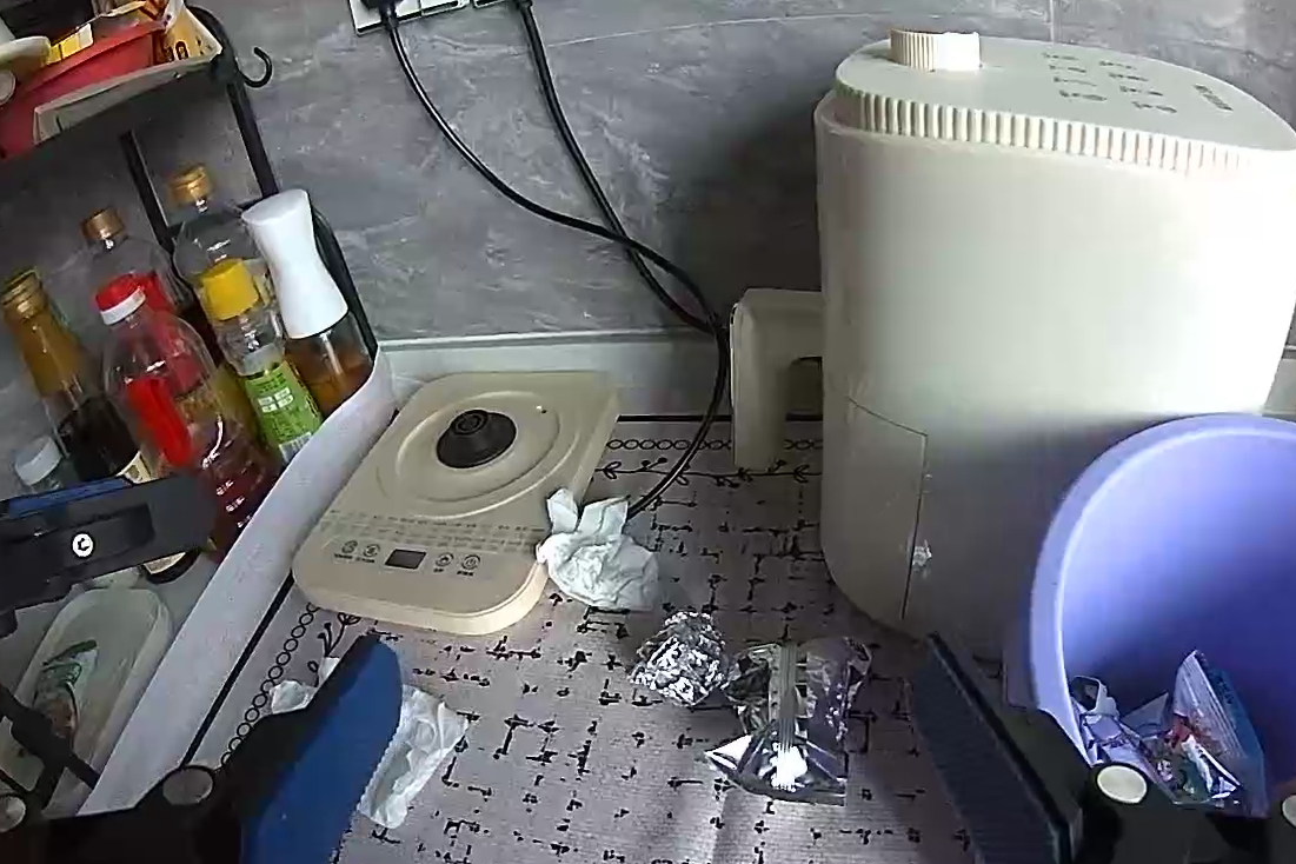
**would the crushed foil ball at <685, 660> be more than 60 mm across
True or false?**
False.

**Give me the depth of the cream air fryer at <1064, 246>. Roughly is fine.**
186 mm.

